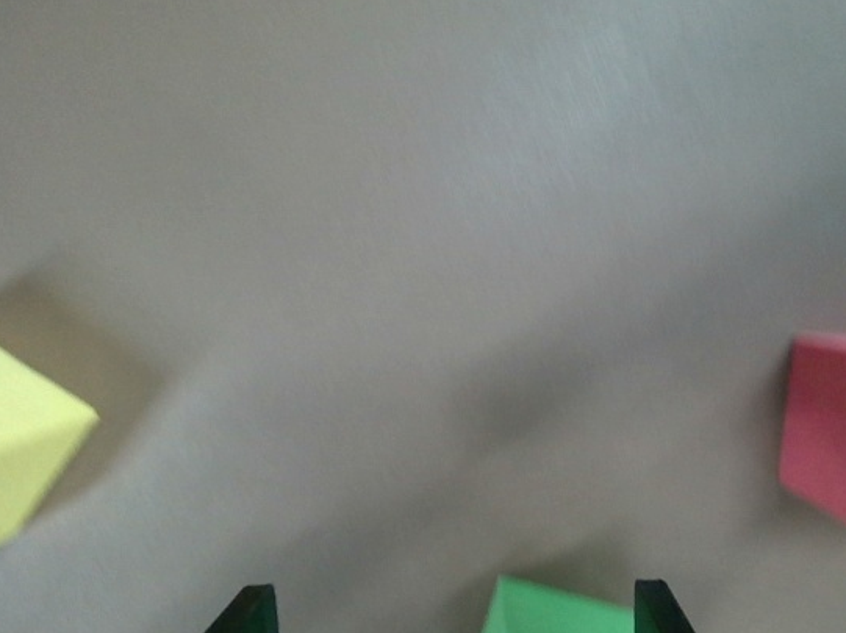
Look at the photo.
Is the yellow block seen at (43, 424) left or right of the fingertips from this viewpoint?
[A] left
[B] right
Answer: A
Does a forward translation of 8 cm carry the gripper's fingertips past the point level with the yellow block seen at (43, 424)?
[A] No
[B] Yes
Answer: B
